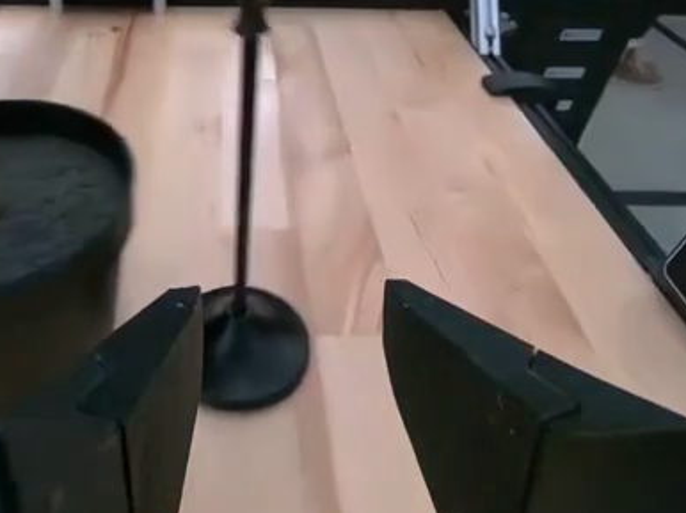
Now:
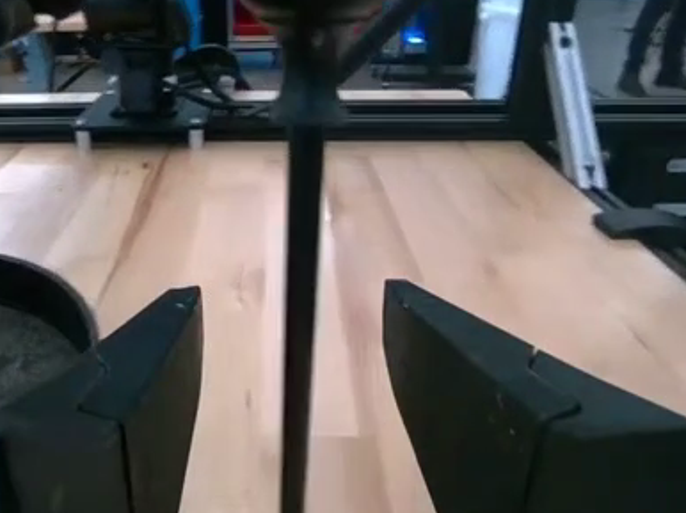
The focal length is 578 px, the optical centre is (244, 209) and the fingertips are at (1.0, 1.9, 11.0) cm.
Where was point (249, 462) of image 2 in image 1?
[213, 242]
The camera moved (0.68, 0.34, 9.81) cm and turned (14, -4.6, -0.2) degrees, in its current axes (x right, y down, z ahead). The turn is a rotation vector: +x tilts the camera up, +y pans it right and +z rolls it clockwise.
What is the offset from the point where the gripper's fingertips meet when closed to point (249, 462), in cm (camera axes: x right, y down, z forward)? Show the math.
Match in image 1: (213, 242)
Lens distortion: small
Without the rotation = (213, 242) rotated by (-14, 4.6, 0.2) degrees = (259, 389)
Disparity in y = 389 - 462 = -73 px
Pixels from centre = 389 - 209 = 180 px
Depth = (focal length * move down - pixels from centre * move ahead) / disparity = (578 * 0.34 - 180 * 9.81) / (-73) = (196.52 - 1765.8) / (-73) = -1569.28 / (-73) = 21.5 cm
Right of the camera = (x - centre x) * depth / focal length = (249 - 244) * 21.5 / 578 = 0.2 cm
Down from the camera = (y - centre y) * depth / focal length = (462 - 209) * 21.5 / 578 = 9.4 cm
From the fingertips = (right, down, depth) - fingertips = (0.2, 9.4, 21.5) - (1.0, 1.9, 11.0) = (-0.8, 7.5, 10.5) cm
Would closing now pinch that exact spot? no
